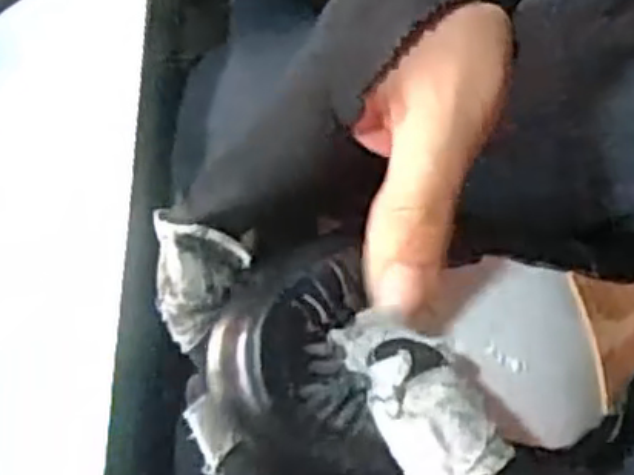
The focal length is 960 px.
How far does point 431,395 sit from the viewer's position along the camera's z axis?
0.258 m

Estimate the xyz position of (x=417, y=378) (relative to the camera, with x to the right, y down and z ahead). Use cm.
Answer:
(2.8, 3.8, 26.0)

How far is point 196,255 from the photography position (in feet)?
0.924

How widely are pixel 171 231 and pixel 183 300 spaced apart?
2.0 centimetres

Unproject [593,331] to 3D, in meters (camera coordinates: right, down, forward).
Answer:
(0.104, 0.036, 0.353)

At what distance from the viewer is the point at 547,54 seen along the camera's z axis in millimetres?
384

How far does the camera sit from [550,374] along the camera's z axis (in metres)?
0.317

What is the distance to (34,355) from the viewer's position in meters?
0.407

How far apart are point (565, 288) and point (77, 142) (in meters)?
0.212

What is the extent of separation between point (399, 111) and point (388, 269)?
0.146 ft

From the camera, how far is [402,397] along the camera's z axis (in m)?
0.256

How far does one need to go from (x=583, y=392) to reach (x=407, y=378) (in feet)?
0.349

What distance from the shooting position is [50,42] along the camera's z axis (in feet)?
1.353

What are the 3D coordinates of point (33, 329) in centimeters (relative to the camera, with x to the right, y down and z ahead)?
(-11.1, 3.6, 40.8)

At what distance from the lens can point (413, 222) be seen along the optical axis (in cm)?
26.2

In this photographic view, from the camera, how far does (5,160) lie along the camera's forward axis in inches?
16.11
